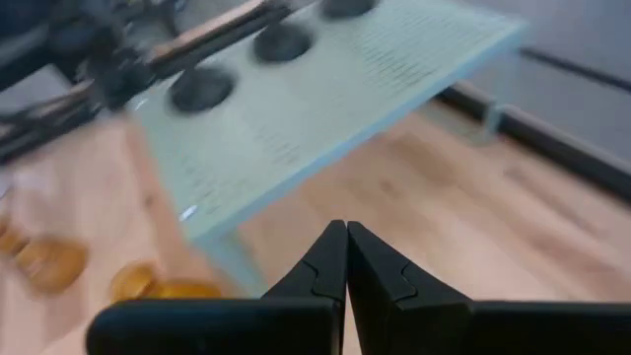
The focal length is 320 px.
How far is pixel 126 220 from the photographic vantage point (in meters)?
0.414

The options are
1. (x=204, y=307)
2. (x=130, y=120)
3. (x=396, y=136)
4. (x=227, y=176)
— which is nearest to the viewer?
(x=204, y=307)

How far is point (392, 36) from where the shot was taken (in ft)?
0.973

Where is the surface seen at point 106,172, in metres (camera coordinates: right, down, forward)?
(-0.317, -0.012, 0.486)

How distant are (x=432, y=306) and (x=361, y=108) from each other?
0.212m

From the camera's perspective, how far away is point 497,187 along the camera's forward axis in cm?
33.6

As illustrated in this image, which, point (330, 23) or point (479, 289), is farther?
point (330, 23)

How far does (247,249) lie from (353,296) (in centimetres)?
27.6

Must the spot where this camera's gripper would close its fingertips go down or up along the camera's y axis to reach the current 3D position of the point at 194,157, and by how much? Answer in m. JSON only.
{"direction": "up", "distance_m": 0.036}

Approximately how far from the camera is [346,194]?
370 millimetres

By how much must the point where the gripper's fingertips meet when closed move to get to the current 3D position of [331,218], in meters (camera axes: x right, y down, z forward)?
(0.007, 0.024, 0.245)

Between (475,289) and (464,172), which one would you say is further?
(464,172)

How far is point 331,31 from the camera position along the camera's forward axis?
1.081ft

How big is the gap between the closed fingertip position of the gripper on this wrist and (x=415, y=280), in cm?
4.4

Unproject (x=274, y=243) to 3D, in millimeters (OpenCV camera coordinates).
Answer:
(-45, 68, 350)

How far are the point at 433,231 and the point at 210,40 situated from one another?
1.921 feet

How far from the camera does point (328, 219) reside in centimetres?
35.4

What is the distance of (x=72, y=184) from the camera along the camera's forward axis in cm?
48.3

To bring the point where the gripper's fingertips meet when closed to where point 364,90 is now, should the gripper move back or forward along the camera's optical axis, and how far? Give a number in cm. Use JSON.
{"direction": "forward", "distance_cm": 14.8}

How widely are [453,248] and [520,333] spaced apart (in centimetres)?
29.4

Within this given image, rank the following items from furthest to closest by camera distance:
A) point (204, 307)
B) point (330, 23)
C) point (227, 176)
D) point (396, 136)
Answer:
1. point (396, 136)
2. point (330, 23)
3. point (227, 176)
4. point (204, 307)

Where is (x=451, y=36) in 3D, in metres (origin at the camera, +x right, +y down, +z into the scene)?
(0.117, -0.124, 0.276)

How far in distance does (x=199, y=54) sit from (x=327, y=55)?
0.431m

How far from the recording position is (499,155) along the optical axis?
360 millimetres

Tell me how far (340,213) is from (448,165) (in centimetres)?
13.5

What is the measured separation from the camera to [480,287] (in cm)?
27.9

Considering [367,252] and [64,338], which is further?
[64,338]
